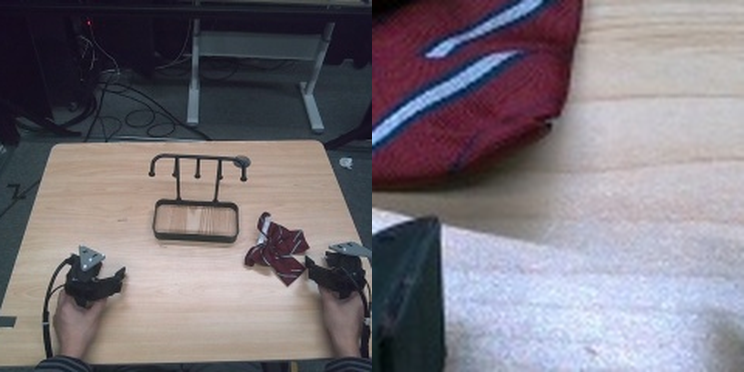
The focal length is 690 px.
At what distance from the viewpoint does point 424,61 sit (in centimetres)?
13.6

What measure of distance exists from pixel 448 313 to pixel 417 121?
3.7 centimetres

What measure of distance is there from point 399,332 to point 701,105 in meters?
0.09

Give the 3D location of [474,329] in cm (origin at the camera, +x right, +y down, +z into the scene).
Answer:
(-1.4, 2.4, 11.1)

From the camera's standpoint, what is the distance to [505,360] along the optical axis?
10.8 centimetres

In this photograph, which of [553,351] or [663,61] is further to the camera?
[663,61]

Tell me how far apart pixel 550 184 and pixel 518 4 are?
4.3 centimetres

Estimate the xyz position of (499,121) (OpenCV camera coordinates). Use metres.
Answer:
(-0.011, -0.011, 0.125)

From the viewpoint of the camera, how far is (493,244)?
4.71 inches

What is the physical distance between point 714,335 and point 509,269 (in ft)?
0.12

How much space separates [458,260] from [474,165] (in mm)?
17

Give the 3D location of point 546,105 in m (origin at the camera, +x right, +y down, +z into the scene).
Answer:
(-0.002, -0.014, 0.127)

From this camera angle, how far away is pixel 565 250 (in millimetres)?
120

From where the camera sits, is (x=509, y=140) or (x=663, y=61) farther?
(x=663, y=61)

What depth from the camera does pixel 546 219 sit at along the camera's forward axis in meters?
0.12

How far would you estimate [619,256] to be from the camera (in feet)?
0.39

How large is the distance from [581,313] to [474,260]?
0.02 m

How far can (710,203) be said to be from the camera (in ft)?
0.41

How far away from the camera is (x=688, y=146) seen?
0.437ft

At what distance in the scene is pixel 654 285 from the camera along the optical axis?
11.6 centimetres
